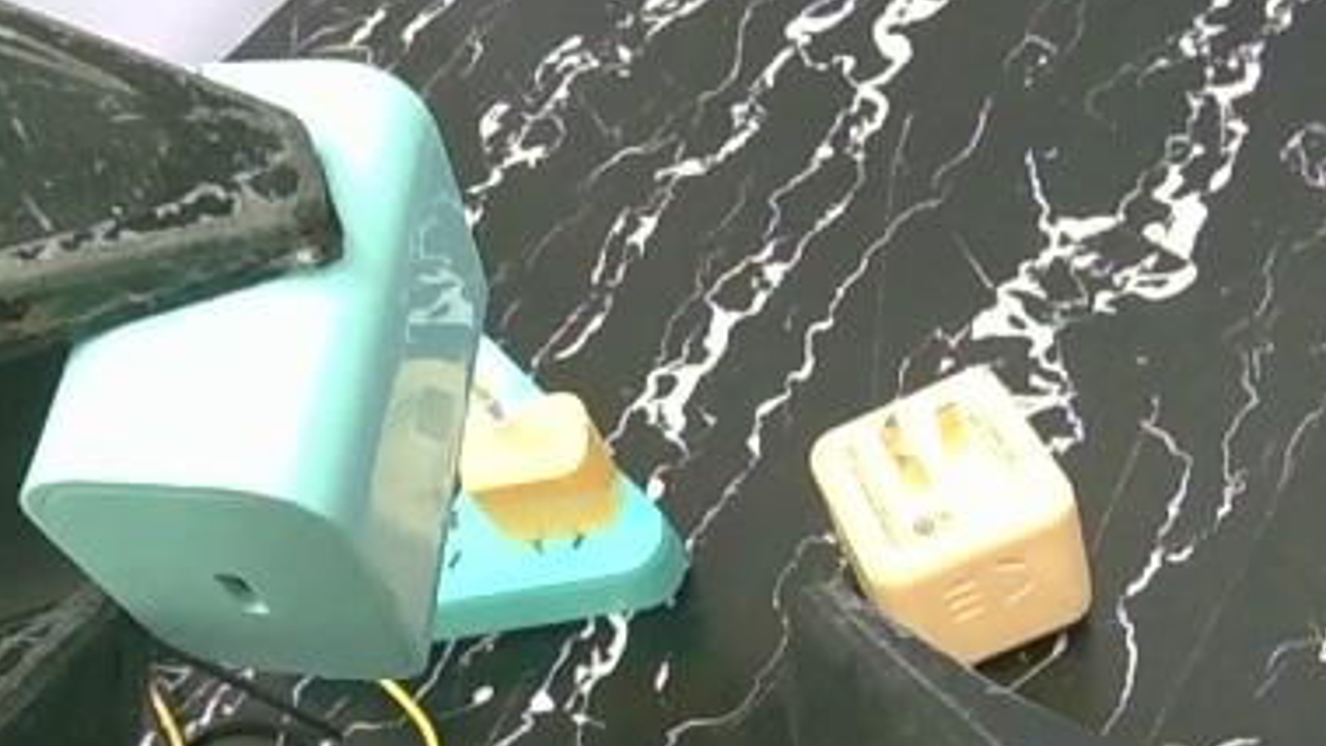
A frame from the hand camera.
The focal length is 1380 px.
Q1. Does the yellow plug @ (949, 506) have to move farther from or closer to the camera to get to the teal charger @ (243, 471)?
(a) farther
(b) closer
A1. b

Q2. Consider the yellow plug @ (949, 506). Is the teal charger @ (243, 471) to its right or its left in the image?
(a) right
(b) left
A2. b

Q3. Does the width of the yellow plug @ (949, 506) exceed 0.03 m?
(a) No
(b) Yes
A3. b

